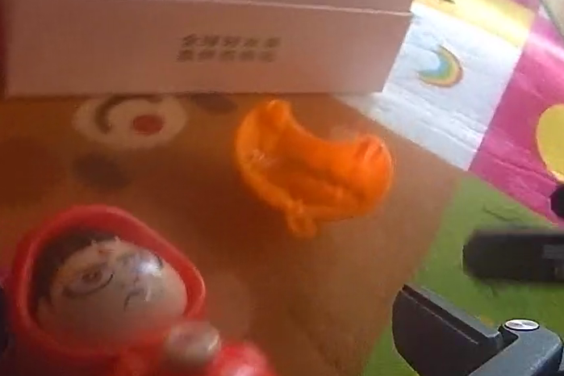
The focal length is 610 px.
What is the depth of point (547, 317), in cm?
20.9
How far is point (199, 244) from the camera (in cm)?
21.2
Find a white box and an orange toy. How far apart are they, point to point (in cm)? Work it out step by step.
White box: at (91, 22), depth: about 24.3 cm
Orange toy: at (315, 179), depth: about 22.7 cm
Difference across the image: about 10.9 cm
Depth difference = 24.3 - 22.7 = 1.6 cm
Straight-line distance = sqrt(difference across the image^2 + depth difference^2) = sqrt(10.9^2 + 1.6^2) = 11.0 cm
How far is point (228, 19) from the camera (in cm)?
26.1
